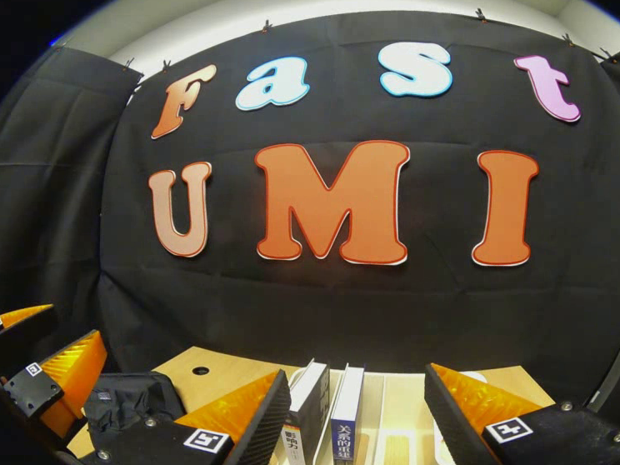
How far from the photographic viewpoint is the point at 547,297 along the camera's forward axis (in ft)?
1.500

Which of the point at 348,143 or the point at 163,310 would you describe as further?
the point at 163,310

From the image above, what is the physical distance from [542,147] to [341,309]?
26.78 inches

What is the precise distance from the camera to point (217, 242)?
28.35 inches

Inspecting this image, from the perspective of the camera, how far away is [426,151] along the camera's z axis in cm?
51.5

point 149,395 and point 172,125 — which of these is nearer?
point 149,395

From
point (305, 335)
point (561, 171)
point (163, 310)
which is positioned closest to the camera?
point (561, 171)

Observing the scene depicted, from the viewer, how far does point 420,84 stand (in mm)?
502

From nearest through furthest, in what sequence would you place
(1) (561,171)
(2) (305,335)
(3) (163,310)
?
(1) (561,171) → (2) (305,335) → (3) (163,310)

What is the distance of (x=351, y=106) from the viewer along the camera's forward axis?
562mm

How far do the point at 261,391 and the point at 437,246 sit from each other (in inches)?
20.63

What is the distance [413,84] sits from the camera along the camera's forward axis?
508 millimetres

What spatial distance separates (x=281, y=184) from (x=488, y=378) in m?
0.798

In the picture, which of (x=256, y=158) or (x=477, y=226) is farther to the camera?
(x=256, y=158)

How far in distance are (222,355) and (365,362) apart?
0.480 meters

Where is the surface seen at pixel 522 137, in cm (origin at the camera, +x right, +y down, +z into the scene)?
(47.0, -26.5, 43.3)

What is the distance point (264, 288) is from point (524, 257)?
66.4cm

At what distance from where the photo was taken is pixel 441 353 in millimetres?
574

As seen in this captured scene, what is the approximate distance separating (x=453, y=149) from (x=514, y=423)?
0.579 meters

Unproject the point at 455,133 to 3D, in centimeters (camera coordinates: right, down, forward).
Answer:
(30.7, -25.5, 48.9)

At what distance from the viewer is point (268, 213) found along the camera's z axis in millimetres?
652

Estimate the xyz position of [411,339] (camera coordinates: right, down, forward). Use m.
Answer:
(0.251, 0.306, 0.592)

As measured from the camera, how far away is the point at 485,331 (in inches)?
20.78
